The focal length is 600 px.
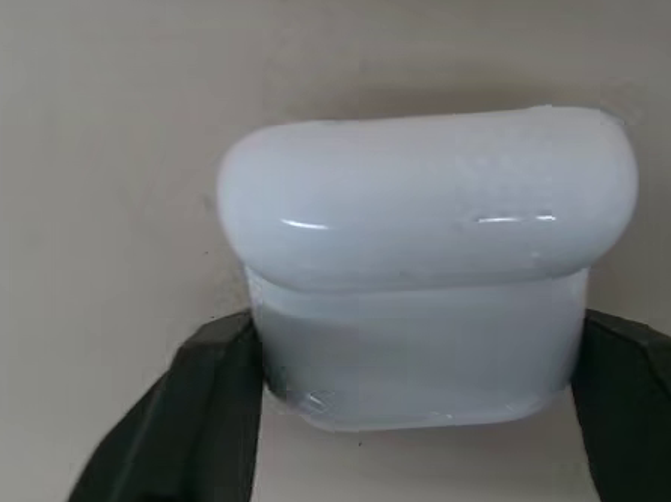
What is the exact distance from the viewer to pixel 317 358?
0.087 meters

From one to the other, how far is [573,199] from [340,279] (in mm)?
29

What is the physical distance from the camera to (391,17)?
0.281ft

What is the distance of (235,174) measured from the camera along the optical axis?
0.076 metres

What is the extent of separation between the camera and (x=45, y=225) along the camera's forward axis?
9.9 cm

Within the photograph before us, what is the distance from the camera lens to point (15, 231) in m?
0.099

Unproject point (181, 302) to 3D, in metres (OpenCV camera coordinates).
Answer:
(-0.025, 0.008, 0.097)

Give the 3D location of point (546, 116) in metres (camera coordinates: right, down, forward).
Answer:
(0.025, -0.016, 0.072)

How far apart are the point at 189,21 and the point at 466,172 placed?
4.7cm

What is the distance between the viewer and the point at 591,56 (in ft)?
0.278

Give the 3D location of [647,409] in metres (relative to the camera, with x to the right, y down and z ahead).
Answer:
(0.039, 0.020, 0.071)

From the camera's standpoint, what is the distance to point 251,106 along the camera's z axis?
90mm

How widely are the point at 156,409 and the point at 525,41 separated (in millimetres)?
70

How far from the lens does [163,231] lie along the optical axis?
0.095 m

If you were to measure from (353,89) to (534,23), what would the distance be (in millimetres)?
27

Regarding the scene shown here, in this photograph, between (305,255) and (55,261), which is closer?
(305,255)

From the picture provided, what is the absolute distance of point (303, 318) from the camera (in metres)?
0.085

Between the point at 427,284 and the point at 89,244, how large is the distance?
5.6 centimetres
